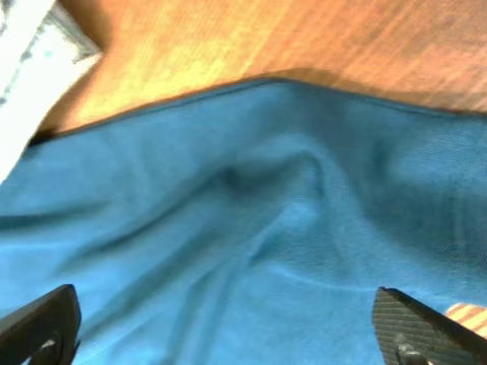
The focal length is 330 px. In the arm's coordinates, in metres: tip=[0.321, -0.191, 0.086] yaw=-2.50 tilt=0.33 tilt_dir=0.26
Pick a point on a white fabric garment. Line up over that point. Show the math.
White fabric garment: at (5, 52)
Going straight down, the gripper lands at: (287, 193)
Offset right in the picture ≈ -0.148 m
Offset up in the picture ≈ 0.074 m
Picture right, in the arm's axes = (cos(yaw), sin(yaw)) = (cos(-2.50), sin(-2.50)) = (-0.801, -0.598)
Picture up, in the arm's axes = (-sin(yaw), cos(yaw)) = (0.598, -0.801)
Move = offset right × picture right + offset up × picture up = -0.148 × (-0.801, -0.598) + 0.074 × (0.598, -0.801) = (0.163, 0.029) m
Goal = tip + move = (0.321, -0.191) + (0.163, 0.029) = (0.484, -0.162) m
Distance to move = √(0.163² + 0.029²) = 0.166 m
Lined up before moving (within 0.02 m)? 0.166 ≥ 0.02, so no
